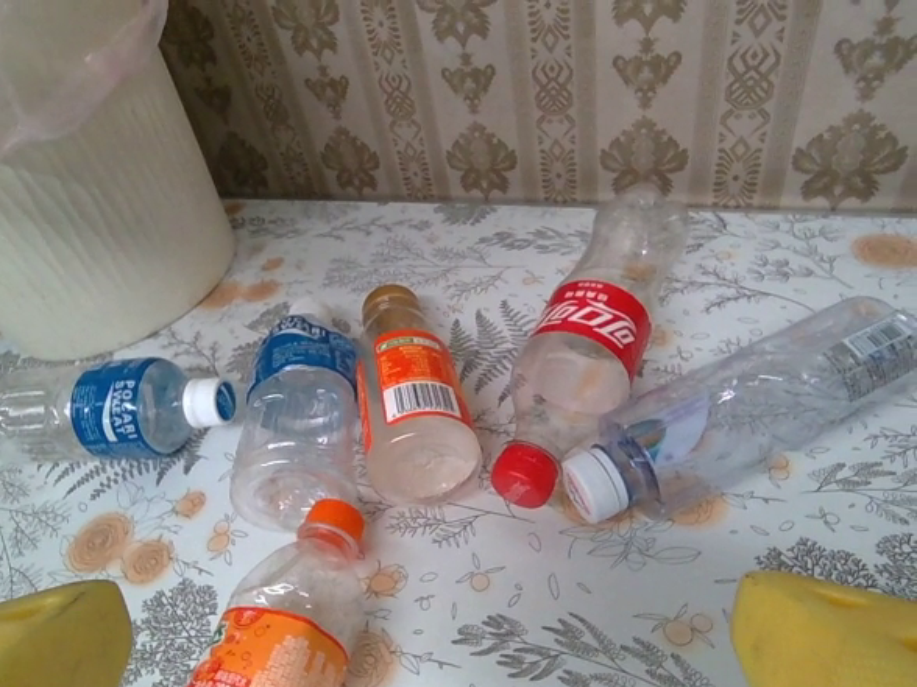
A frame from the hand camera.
The bin near column 61, row 173 is, relative to the gripper in this image, on the left.
The bin near column 61, row 173 is placed, relative to the orange-capped bottle near column 270, row 639, to the left in this shot.
Vertical direction in the photo, the bin near column 61, row 173 to the orange-capped bottle near column 270, row 639: down.
